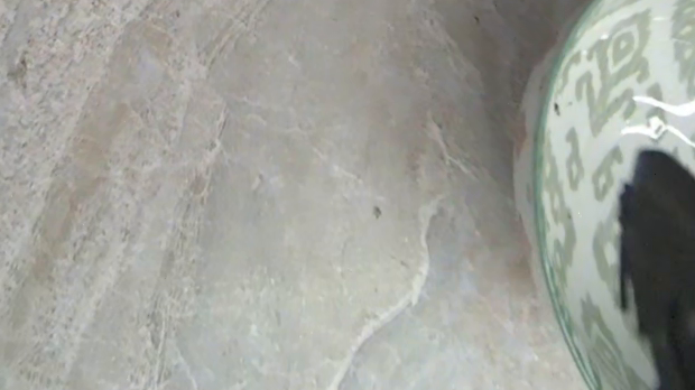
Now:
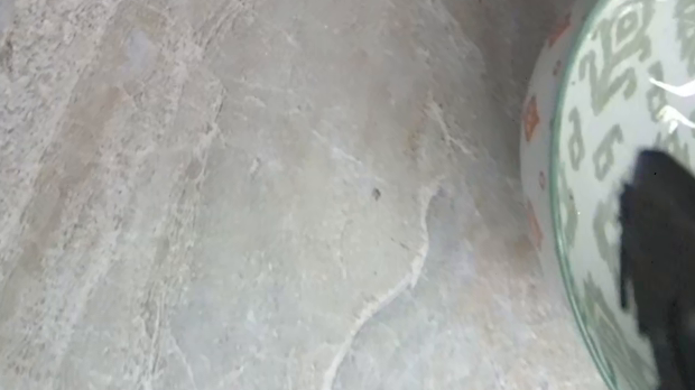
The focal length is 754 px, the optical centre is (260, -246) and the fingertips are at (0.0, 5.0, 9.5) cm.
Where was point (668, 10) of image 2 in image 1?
[664, 31]
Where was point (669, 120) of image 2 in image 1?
[670, 138]
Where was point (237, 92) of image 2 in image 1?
[239, 110]
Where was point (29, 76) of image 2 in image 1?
[42, 93]
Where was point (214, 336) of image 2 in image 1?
[218, 349]
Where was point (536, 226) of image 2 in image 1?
[529, 247]
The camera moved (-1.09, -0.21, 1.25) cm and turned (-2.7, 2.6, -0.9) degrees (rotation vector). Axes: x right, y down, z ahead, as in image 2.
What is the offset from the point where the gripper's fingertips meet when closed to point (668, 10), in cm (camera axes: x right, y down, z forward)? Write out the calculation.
Same point in image 1: (664, 31)
Lens distortion: small
Without the rotation = (664, 31) rotated by (2.7, -2.6, 0.9) degrees = (611, -9)
Disparity in x = 611 - 668 = -57 px
Pixels from centre = 611 - 260 = 351 px
Depth = (focal length * move right - pixels from centre * move ahead) / disparity = (754 * (-1.09) - 351 * 1.25) / (-57) = (-821.86 - 438.75) / (-57) = -1260.61 / (-57) = 22.1 cm
Right of the camera ~ 12.0 cm
Down from the camera ~ 7.0 cm
From the fingertips = (right, down, depth) - fingertips = (12.0, 7.0, 22.1) - (0.0, 5.0, 9.5) = (12.0, 2.0, 12.6) cm
If I closed now, would that point be between the fingertips? no
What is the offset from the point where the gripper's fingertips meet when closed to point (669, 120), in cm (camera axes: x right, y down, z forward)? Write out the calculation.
Same point in image 1: (670, 138)
Lens distortion: small
Without the rotation = (670, 138) rotated by (2.7, -2.6, 0.9) degrees = (613, 92)
Disparity in x = 613 - 669 = -56 px
Pixels from centre = 613 - 260 = 353 px
Depth = (focal length * move right - pixels from centre * move ahead) / disparity = (754 * (-1.09) - 353 * 1.25) / (-56) = (-821.86 - 441.25) / (-56) = -1263.11 / (-56) = 22.6 cm
Right of the camera ~ 12.4 cm
Down from the camera ~ 10.2 cm
From the fingertips = (right, down, depth) - fingertips = (12.4, 10.2, 22.6) - (0.0, 5.0, 9.5) = (12.4, 5.2, 13.1) cm
If I closed now, would that point be between the fingertips? no
